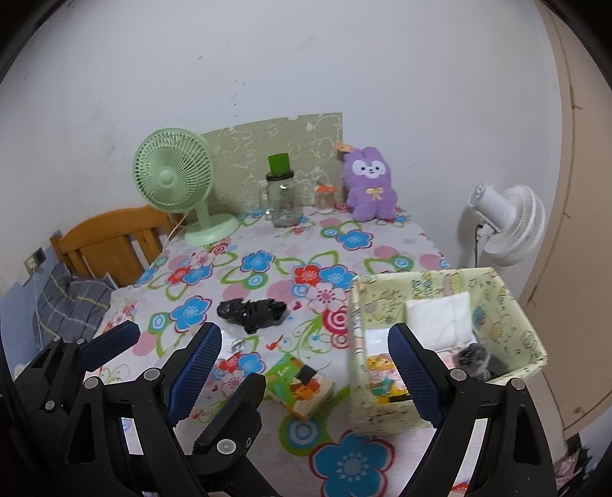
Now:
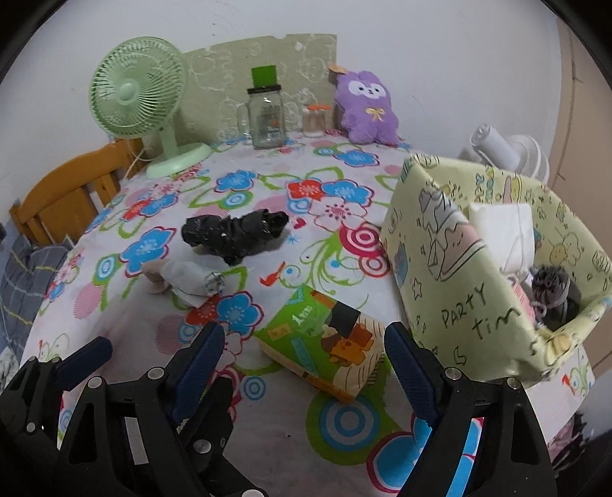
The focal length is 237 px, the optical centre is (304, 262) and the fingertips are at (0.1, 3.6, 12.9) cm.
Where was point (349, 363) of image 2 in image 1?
[303, 399]
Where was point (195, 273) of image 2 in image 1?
[225, 338]
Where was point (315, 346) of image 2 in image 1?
[286, 388]
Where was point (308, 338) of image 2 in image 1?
[284, 384]
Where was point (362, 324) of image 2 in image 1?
[315, 379]
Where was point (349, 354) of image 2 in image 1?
[304, 394]
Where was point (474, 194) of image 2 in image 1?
[412, 293]
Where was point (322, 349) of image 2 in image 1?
[290, 390]
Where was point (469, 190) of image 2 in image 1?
[407, 292]
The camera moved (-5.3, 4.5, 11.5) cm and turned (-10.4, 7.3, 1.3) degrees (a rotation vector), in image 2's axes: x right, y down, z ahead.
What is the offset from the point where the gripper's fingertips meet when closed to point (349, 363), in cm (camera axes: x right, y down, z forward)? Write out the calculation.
Same point in image 1: (303, 399)
Lens distortion: large, but it mostly cancels out here
Without the rotation = (303, 399) rotated by (10.4, -7.3, -1.3) degrees = (276, 348)
Disparity in x = 276 - 349 = -73 px
Pixels from centre = 276 - 304 = -28 px
Depth = (focal length × move right - pixels from centre × move ahead) / disparity = (237 × (-5.3) - (-28) × 11.5) / (-73) = (-1256.1 - (-322)) / (-73) = -934.1 / (-73) = 12.8 cm
Right of the camera ≈ 2.7 cm
Down from the camera ≈ 6.0 cm
From the fingertips = (right, down, depth) - fingertips = (2.7, 6.0, 12.8) - (0.1, 3.6, 12.9) = (2.6, 2.4, -0.1) cm
Would closing now pinch that exact spot? no
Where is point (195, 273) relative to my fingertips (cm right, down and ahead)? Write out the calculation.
Same point in image 1: (225, 338)
Lens distortion: too large to triangulate
Depth by eye ≈ 18.6 cm
Right of the camera ≈ -9.2 cm
Down from the camera ≈ 0.9 cm
From the fingertips = (right, down, depth) - fingertips = (-9.2, 0.9, 18.6) - (0.1, 3.6, 12.9) = (-9.3, -2.7, 5.7) cm
Would closing now pinch that exact spot? no
